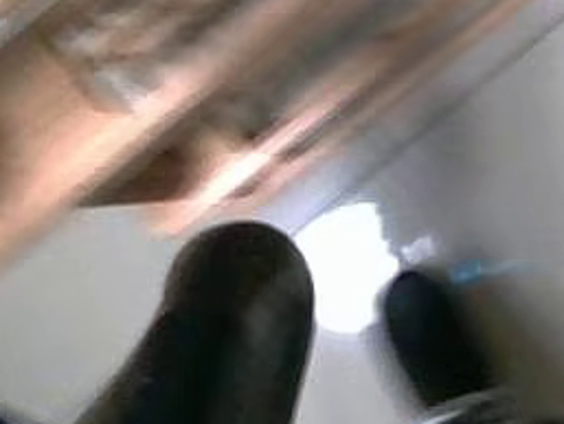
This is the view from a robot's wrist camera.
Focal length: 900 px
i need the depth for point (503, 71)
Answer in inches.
roughly 25.1 inches
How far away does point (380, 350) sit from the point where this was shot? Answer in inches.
roughly 26.4 inches
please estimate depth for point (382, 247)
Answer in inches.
roughly 26.3 inches
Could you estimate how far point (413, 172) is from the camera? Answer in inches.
roughly 25.9 inches
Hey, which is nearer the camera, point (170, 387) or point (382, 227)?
point (170, 387)
